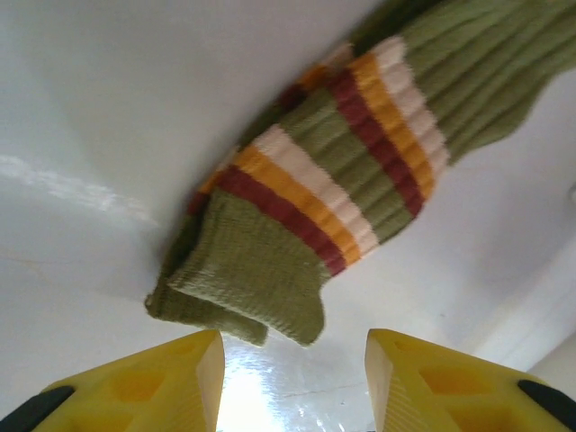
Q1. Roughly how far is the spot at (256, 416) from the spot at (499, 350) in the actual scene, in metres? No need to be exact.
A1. It's about 0.36 m.

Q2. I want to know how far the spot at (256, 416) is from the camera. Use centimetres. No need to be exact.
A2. The camera is 25 cm from the spot at (256, 416).

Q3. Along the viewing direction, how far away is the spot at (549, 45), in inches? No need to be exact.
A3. That's 5 in.

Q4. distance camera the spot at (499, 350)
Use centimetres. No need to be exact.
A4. 46 cm, roughly.

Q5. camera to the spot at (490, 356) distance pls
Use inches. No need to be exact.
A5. It's 18 in away.

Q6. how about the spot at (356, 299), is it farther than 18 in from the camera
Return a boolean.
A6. False

